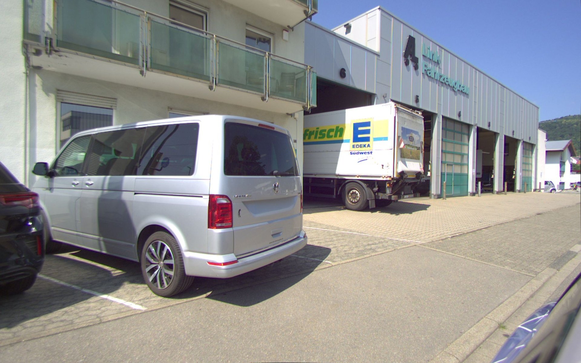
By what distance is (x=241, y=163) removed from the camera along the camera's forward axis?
3073 millimetres

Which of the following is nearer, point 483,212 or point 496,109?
point 483,212

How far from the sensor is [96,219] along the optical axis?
3797mm

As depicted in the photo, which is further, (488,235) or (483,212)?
(483,212)

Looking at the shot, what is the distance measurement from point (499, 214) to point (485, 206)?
2820 millimetres

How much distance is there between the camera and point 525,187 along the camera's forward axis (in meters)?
28.9

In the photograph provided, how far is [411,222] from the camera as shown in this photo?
8.71 metres

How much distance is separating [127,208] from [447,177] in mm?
18930

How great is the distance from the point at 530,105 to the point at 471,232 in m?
29.3

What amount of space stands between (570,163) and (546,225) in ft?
148

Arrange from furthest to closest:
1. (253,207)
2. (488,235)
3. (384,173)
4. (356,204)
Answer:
(356,204)
(384,173)
(488,235)
(253,207)

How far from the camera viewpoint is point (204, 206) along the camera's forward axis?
9.47ft

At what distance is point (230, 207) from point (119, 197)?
1.59 metres

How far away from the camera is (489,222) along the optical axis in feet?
30.2

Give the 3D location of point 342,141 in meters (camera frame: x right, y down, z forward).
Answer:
(2.07, -1.31, 11.14)

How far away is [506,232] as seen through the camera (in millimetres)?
7923

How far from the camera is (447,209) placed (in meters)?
12.3

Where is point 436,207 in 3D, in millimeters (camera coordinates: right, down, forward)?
(6292, 1196, 12636)

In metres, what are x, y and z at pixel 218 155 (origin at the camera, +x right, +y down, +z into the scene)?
(-0.66, -0.21, 2.93)

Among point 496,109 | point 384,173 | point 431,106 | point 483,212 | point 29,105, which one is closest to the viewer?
point 29,105

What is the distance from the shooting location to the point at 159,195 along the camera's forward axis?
127 inches

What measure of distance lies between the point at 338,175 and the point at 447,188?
34.9ft

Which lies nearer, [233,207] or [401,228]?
[233,207]
